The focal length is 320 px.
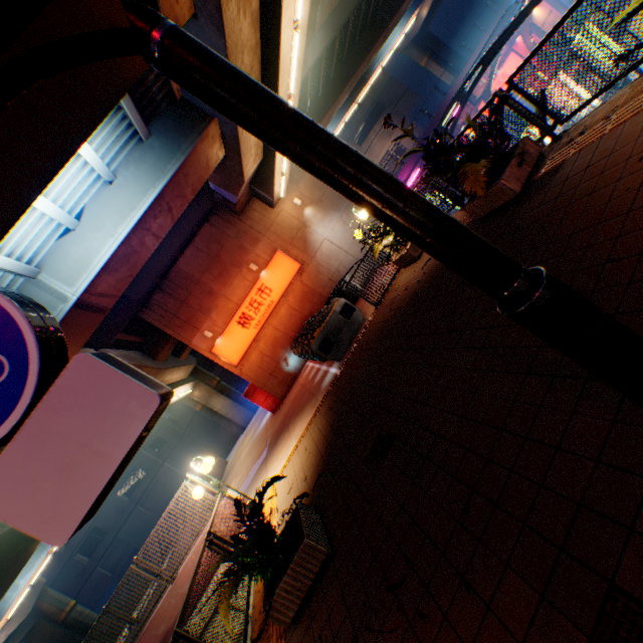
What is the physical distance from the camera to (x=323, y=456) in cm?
674

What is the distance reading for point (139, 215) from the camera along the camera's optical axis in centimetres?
994

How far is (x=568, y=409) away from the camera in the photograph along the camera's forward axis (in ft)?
7.98

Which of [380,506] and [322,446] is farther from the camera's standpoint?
[322,446]

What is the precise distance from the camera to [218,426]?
4006 cm

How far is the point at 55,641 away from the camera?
2592cm

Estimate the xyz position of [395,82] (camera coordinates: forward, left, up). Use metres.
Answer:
(49.06, -11.27, 36.41)

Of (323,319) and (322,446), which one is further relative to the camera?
(323,319)

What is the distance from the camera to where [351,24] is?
21.6 meters

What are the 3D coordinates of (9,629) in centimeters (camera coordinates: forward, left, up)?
(2288, 2220, -2191)

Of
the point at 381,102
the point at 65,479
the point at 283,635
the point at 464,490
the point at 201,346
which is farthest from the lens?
the point at 381,102

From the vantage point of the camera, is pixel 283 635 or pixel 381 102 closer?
pixel 283 635

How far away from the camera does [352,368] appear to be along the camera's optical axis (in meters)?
8.63

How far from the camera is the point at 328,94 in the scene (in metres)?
23.6

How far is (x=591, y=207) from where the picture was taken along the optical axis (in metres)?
3.53

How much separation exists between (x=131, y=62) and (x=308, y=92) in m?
18.2

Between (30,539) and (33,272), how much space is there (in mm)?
18255

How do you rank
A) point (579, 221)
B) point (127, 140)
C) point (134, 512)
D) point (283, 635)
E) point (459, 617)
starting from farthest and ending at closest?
1. point (134, 512)
2. point (127, 140)
3. point (283, 635)
4. point (579, 221)
5. point (459, 617)

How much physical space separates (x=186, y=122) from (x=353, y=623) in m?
12.8

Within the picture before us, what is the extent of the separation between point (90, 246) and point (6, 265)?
6.57 feet

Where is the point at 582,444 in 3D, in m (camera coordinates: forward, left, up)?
(2.20, -1.78, -0.84)

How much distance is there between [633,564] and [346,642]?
9.04 feet

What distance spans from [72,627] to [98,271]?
3452 cm
